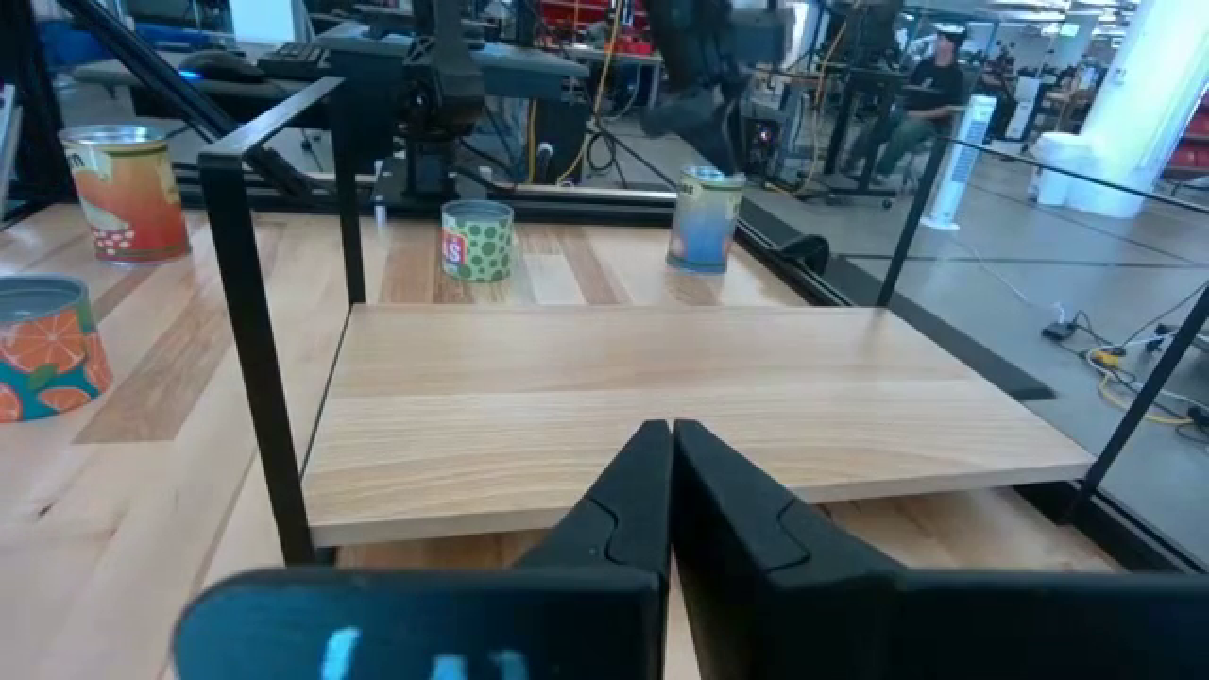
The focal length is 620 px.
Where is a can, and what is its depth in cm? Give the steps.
Position in the image: (119, 163)
Endpoints: (110, 126), (142, 262)
Size in pixels = √((142 − 110)² + (262 − 126)²) = 140 px
Real size ≈ 11.0 cm
Depth = focal length × real size / size in pixels = 620 × 11.0 / 140 = 48.7 cm
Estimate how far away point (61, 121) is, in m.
0.598
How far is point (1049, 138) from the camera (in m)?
4.500
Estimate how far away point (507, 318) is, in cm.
40.3
